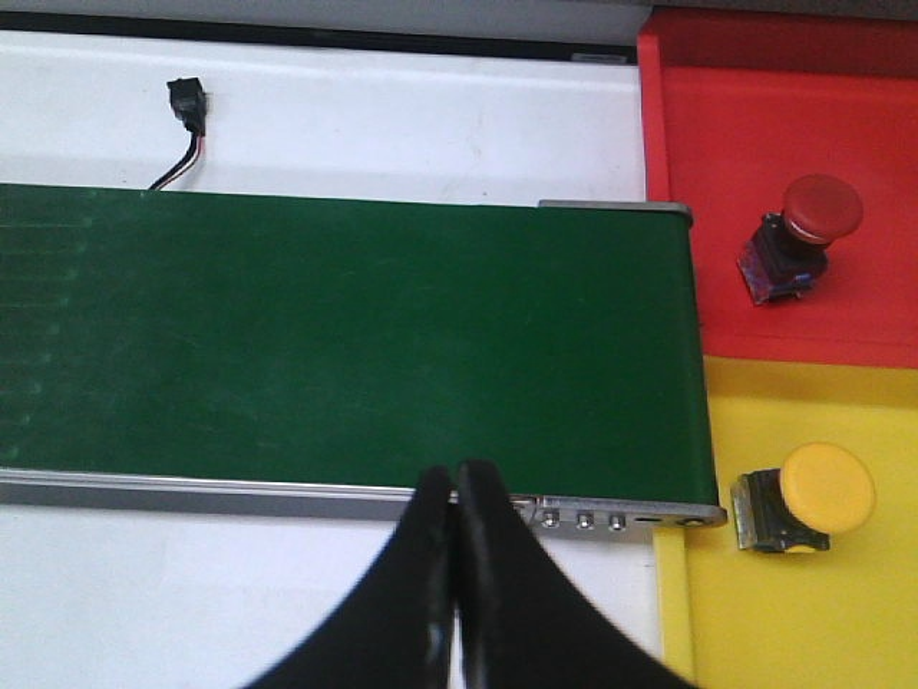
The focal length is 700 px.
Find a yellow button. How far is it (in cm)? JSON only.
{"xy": [826, 487], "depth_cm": 29.5}
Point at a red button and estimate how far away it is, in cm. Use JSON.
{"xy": [824, 208], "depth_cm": 35.6}
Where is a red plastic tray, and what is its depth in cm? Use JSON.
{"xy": [760, 101], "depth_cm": 48.7}
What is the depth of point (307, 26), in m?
0.504
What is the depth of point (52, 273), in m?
0.343
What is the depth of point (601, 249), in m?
0.352
